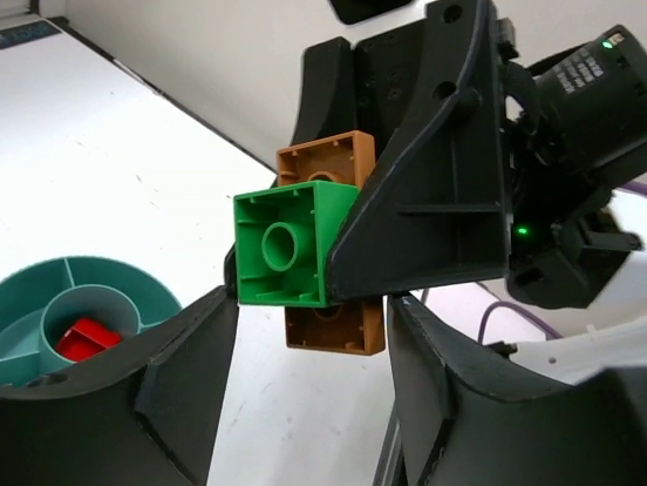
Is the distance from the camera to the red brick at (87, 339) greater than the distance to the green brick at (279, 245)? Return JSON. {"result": true}
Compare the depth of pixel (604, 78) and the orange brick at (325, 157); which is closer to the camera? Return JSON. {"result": "orange brick at (325, 157)"}
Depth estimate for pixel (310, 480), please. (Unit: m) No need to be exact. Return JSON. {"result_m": 0.44}
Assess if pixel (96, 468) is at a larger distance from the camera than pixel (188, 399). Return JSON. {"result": false}
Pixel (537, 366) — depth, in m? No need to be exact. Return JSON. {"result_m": 0.42}
